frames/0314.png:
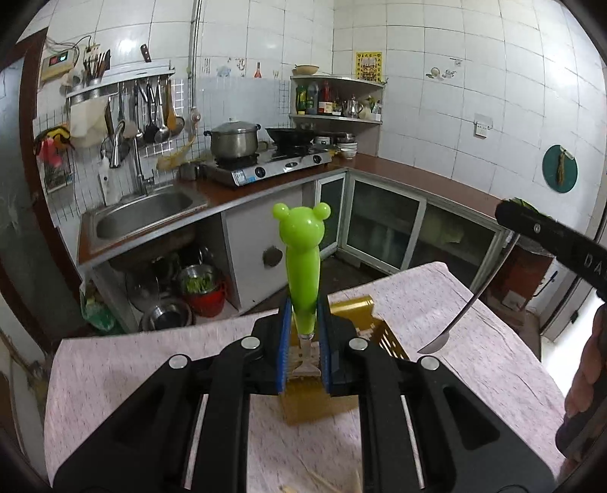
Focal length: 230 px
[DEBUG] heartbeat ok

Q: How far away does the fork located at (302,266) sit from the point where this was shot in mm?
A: 97 millimeters
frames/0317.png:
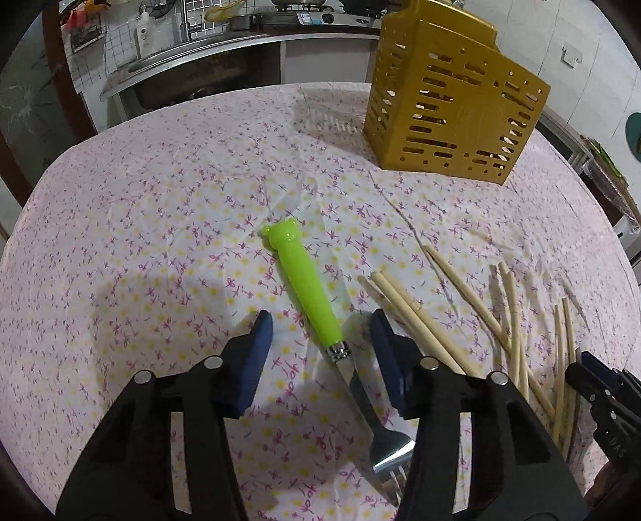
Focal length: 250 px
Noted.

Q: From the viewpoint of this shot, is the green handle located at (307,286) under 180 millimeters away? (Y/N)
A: Y
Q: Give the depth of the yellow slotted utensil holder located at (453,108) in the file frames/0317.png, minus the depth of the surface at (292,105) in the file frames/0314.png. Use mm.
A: -1474 millimeters
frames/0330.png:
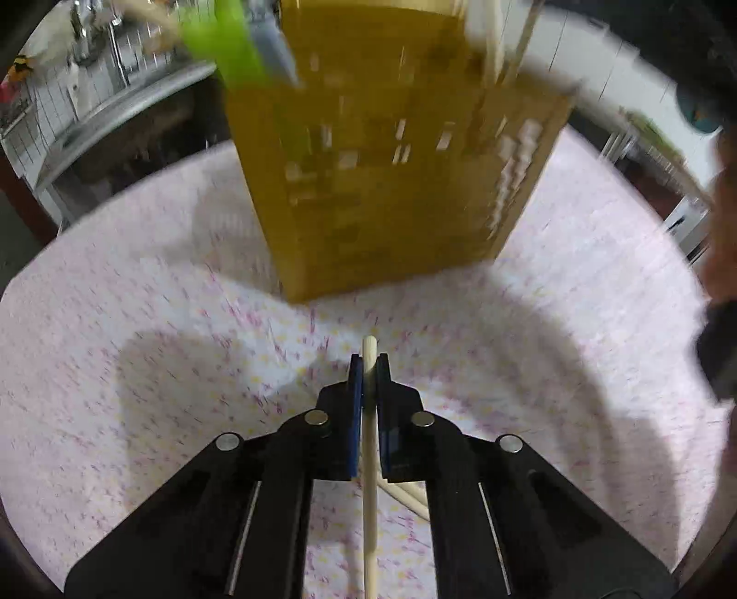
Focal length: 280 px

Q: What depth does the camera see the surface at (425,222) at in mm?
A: 139 millimeters
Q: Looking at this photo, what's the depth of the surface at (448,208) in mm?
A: 134 millimeters
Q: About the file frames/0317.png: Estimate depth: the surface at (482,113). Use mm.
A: 143 millimeters
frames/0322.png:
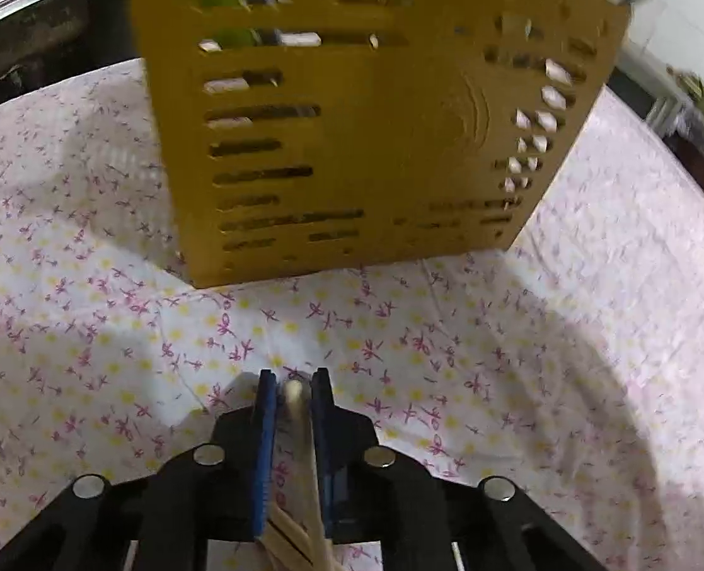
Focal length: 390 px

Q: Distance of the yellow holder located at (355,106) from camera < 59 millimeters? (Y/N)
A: N
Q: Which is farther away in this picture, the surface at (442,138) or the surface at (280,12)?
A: the surface at (442,138)
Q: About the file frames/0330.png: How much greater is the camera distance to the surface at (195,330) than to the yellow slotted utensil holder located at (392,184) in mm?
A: 51 millimeters
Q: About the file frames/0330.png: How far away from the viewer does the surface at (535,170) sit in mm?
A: 124 millimeters
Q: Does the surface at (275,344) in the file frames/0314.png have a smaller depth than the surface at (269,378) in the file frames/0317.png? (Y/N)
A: Y
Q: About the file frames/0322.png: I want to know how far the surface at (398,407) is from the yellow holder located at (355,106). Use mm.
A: 104 millimeters
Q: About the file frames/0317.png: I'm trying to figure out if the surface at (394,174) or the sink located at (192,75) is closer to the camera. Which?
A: the surface at (394,174)
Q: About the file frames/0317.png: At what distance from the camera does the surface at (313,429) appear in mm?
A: 96 millimeters
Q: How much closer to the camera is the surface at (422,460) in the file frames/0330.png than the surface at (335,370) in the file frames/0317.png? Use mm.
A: 45 millimeters
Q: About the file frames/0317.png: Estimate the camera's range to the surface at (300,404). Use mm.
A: 102 millimeters
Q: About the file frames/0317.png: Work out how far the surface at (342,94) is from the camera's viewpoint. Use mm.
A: 272 millimeters
